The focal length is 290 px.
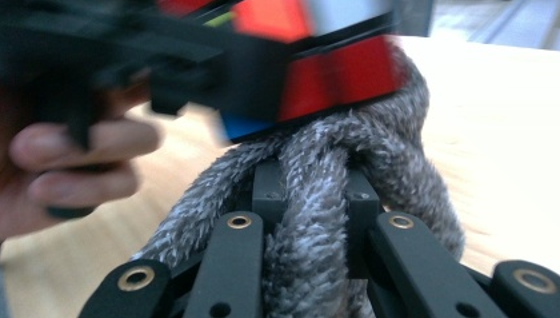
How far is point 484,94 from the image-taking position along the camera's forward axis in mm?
326

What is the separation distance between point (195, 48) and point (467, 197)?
9.13 inches

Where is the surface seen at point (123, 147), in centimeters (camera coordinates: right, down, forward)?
(-7.3, -0.5, 13.4)

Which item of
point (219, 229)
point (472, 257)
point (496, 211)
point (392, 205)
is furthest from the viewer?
point (496, 211)

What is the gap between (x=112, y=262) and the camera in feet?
0.743

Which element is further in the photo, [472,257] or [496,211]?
[496,211]

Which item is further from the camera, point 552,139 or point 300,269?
point 552,139

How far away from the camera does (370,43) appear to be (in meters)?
0.076

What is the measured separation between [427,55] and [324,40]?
0.422 meters

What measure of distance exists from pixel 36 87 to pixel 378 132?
0.137 metres

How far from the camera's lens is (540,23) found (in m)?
1.525

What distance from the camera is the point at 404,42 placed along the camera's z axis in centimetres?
47.6

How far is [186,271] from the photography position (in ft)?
0.218

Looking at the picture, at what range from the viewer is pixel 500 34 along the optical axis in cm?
160.2

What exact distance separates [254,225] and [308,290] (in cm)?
2.0

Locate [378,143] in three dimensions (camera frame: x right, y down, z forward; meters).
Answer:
(0.031, -0.005, 0.090)

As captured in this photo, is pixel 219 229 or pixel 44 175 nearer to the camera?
pixel 219 229

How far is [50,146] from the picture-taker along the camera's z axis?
0.110 meters

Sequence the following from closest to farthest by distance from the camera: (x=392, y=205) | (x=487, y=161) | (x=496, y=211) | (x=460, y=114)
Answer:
(x=392, y=205) < (x=496, y=211) < (x=487, y=161) < (x=460, y=114)

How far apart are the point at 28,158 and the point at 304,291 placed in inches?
4.46

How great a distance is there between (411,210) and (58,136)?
135 millimetres

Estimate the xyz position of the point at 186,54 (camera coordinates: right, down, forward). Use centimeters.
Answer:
(-2.3, -2.6, 7.0)

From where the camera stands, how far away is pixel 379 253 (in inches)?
2.73
